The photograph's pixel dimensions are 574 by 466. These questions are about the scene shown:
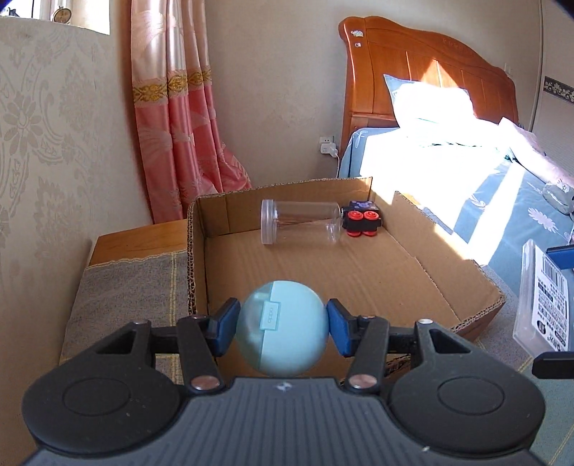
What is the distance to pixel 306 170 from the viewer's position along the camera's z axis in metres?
1.515

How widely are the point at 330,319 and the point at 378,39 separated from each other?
1470 millimetres

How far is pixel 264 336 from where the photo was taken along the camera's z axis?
123 mm

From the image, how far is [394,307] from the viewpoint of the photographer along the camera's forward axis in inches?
9.77

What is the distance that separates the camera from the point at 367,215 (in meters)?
0.328

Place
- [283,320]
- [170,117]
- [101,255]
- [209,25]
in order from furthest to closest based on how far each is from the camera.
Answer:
[209,25] > [170,117] > [101,255] > [283,320]

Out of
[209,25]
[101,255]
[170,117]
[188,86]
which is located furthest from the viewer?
[209,25]

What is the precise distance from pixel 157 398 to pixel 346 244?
0.995ft

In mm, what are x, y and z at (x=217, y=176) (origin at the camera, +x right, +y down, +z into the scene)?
(-261, -257, 1025)

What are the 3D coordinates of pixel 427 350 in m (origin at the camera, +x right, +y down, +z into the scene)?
(0.045, 0.034, 0.070)

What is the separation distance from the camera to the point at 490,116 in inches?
53.24

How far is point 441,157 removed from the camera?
96.2cm

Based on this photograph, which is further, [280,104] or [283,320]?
[280,104]

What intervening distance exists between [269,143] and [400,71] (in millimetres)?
835

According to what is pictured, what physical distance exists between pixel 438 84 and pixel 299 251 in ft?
5.132

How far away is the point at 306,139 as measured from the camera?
4.612 feet

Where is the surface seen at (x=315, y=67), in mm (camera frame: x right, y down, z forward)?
(166, -891, 1166)

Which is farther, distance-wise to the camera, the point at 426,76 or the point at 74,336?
the point at 426,76

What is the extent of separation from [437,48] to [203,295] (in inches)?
70.96

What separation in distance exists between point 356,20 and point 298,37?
1.047ft

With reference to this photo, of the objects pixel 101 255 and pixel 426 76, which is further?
pixel 426 76

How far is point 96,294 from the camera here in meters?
0.265

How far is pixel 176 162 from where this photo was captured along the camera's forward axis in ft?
2.416
